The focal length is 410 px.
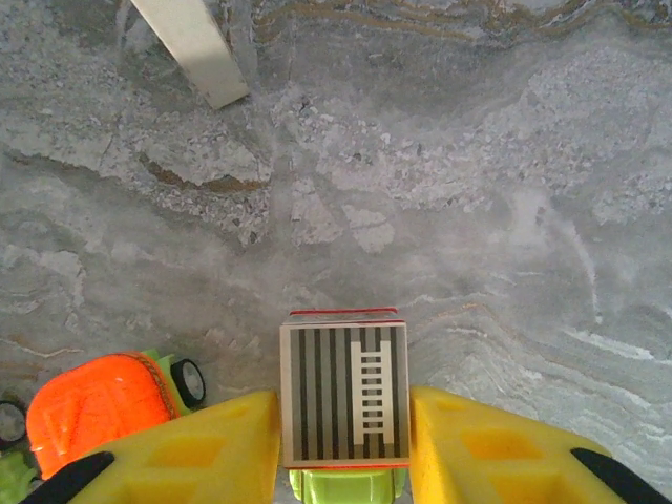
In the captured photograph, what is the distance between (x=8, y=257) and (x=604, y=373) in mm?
178

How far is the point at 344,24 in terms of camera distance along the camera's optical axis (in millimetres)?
125

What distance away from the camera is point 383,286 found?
11.9 centimetres

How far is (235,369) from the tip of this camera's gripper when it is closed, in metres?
0.04

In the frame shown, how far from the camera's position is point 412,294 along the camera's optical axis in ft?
0.39

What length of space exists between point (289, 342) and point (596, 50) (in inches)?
4.97

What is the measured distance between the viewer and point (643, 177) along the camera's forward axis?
0.12m

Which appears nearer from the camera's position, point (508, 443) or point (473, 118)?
point (508, 443)

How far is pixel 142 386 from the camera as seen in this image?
87 mm

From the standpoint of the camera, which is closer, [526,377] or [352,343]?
[352,343]

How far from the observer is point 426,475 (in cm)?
7.2

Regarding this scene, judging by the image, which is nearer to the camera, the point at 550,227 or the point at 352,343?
the point at 352,343

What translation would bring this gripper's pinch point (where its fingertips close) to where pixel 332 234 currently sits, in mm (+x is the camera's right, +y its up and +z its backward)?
(-3, 41, -27)

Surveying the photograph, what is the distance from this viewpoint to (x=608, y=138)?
0.12m

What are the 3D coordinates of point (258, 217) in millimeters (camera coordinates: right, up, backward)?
(-23, 10, -121)

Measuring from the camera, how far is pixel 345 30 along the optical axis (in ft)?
0.41

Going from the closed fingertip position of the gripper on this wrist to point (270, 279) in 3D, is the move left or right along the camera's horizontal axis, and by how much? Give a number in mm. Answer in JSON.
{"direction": "left", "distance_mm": 21}

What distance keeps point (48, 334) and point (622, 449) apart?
0.554 ft

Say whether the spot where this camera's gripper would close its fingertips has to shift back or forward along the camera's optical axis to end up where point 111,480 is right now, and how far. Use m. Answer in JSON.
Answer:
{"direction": "back", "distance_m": 0.036}

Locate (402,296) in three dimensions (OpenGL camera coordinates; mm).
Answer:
(19, -13, -119)

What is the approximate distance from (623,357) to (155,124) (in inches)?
6.06

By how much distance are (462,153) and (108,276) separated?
111mm

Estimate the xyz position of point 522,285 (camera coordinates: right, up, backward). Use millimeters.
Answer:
(54, -9, -119)

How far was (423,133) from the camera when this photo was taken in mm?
122
